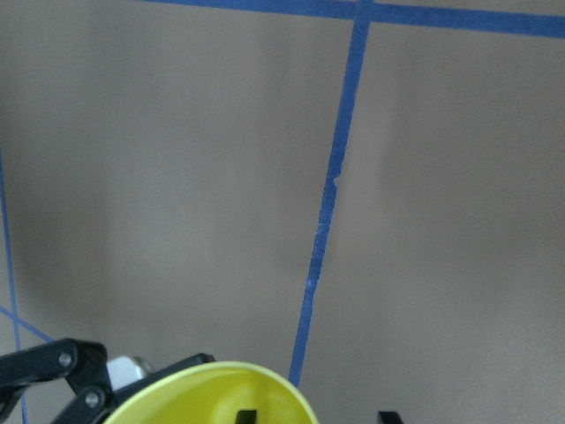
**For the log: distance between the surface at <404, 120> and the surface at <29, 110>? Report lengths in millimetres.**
I get 378 millimetres.

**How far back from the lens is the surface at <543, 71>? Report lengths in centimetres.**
That's 20.9 centimetres.

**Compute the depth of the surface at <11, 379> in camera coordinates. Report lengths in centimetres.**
It's 17.6 centimetres away.

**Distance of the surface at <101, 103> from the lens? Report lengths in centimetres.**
Close to 36.5 centimetres.

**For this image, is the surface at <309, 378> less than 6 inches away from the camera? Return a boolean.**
False

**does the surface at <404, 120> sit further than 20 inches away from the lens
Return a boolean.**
False

